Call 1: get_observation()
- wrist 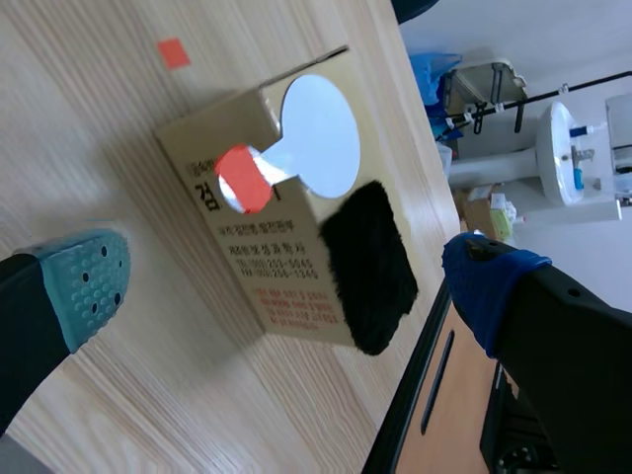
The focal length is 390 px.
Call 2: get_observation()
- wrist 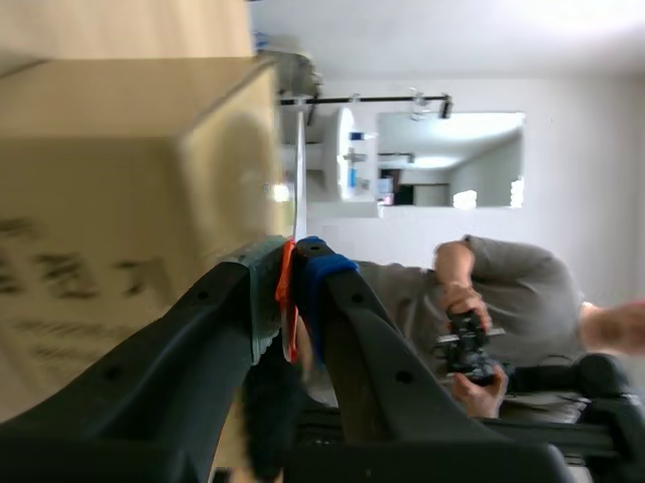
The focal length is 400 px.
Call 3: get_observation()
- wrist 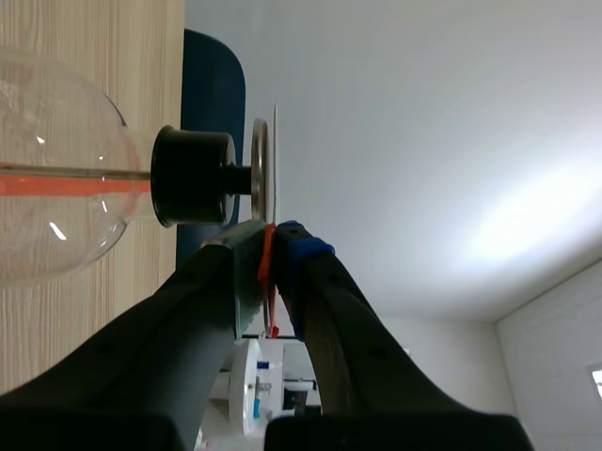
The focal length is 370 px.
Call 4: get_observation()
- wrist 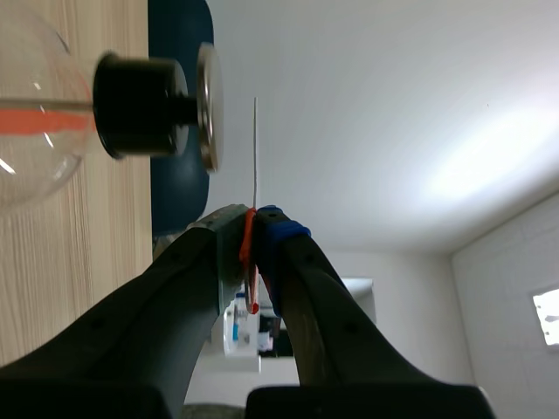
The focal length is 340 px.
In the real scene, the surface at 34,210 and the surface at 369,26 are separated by 998 millimeters, point to point.
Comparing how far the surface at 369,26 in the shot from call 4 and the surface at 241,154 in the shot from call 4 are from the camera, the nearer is the surface at 369,26 in the shot from call 4.
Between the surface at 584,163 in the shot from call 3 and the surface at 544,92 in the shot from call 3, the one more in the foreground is the surface at 544,92 in the shot from call 3.
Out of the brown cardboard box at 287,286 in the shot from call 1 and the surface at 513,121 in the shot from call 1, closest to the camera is the brown cardboard box at 287,286 in the shot from call 1.
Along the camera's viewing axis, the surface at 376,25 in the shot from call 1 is 494 millimeters out.
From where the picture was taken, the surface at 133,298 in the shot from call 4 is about 71 millimeters away.
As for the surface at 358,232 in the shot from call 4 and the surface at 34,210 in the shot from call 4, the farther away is the surface at 358,232 in the shot from call 4.
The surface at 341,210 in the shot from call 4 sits 2040 millimeters from the camera.
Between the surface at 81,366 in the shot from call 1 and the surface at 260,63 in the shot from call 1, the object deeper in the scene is the surface at 260,63 in the shot from call 1.
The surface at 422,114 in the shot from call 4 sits 1304 millimeters from the camera.
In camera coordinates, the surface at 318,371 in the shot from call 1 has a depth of 362 millimeters.
